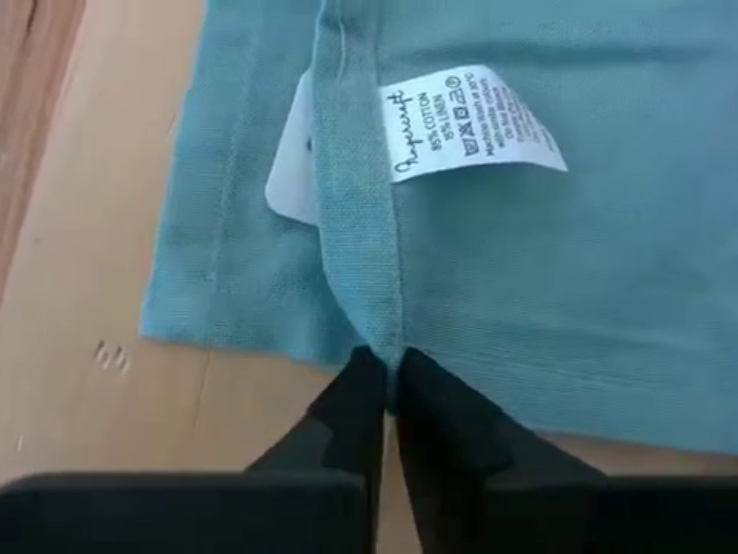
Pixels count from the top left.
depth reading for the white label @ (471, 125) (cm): 11.3
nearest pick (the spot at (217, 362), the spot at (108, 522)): spot at (108, 522)
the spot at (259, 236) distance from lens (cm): 11.4
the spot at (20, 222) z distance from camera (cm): 10.6
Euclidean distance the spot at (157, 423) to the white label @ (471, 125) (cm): 9.8
